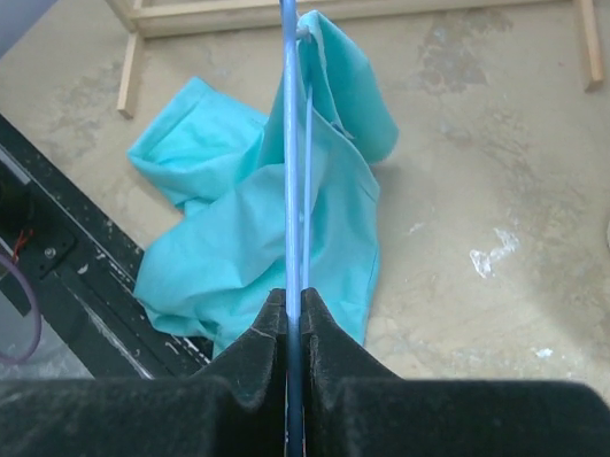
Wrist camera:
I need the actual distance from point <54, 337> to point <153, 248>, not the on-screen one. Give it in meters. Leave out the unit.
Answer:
0.172
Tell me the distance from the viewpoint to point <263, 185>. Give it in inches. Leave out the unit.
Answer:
18.2
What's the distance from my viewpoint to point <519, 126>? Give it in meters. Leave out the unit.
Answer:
0.541
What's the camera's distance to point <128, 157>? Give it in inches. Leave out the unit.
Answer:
22.6
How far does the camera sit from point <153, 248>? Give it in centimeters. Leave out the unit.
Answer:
53.8
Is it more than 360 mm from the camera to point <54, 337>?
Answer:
yes
